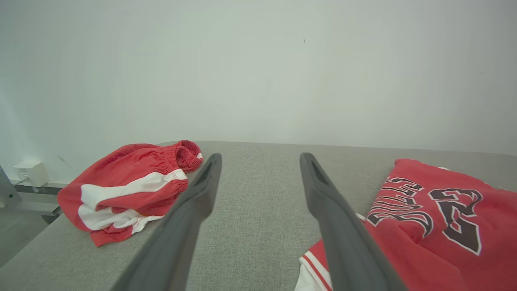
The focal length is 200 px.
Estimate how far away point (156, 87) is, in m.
0.587
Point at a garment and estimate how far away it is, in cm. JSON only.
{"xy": [121, 195], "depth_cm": 22.7}
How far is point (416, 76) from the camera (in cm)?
56.3
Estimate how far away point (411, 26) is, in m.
0.511
